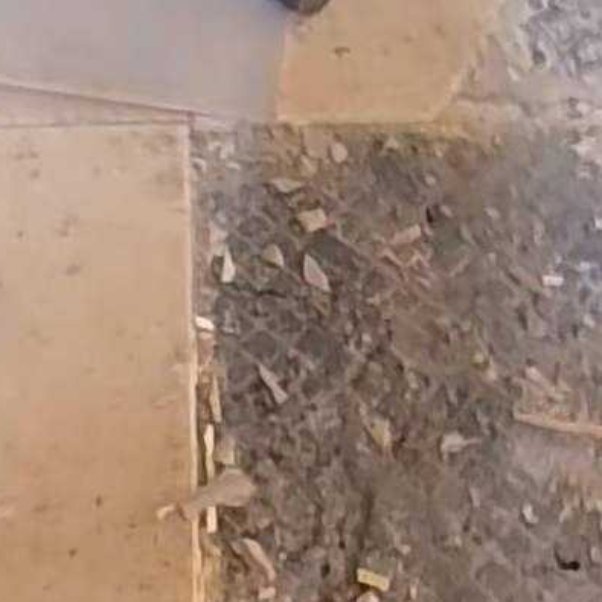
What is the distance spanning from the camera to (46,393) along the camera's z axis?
0.643m

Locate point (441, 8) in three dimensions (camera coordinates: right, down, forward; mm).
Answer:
(111, -231, 854)

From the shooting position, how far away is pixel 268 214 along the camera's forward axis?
2.432 feet

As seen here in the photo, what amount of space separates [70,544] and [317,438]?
162 millimetres

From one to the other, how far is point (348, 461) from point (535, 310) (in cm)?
17.1

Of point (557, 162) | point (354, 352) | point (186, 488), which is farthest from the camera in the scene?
point (557, 162)

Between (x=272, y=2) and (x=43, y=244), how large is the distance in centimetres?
26.6

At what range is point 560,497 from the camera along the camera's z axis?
0.630 metres

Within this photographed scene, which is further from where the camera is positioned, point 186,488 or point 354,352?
point 354,352

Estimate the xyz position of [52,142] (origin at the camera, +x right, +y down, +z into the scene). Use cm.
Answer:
(-17.6, -11.2, 75.4)

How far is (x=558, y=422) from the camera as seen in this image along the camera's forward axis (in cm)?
65.7

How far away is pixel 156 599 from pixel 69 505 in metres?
0.078

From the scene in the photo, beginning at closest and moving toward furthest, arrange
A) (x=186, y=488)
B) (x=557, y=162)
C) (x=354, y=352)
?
(x=186, y=488) → (x=354, y=352) → (x=557, y=162)

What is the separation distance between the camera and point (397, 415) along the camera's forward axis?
0.657 m

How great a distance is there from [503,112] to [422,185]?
0.101 m

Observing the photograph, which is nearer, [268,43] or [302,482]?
[302,482]

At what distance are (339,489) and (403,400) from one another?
75 millimetres

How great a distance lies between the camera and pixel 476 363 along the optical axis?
680mm

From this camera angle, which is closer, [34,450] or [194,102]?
[34,450]

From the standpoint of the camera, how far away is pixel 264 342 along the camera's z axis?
679mm

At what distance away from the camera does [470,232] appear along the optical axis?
29.12 inches

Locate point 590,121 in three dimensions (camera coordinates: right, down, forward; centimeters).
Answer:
(21.8, -13.5, 80.8)

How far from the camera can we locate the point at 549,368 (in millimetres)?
679
